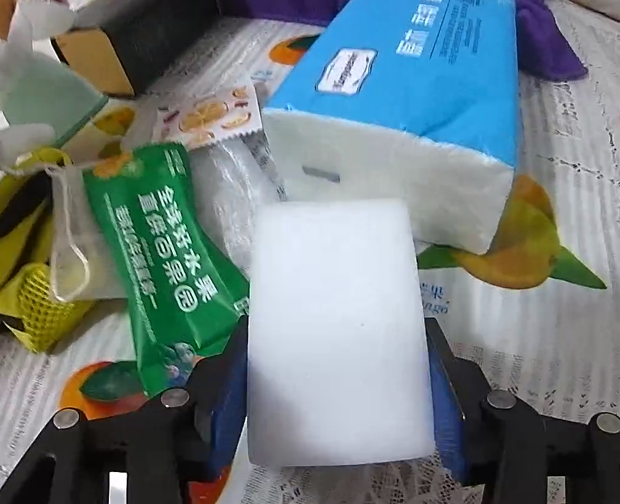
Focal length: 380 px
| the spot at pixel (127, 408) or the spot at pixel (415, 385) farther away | the spot at pixel (127, 408) |
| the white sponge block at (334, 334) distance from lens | 4.1 in |
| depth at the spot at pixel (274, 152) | 5.5 in |
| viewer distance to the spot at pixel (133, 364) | 5.4 in |
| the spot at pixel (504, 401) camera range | 2.8 in |
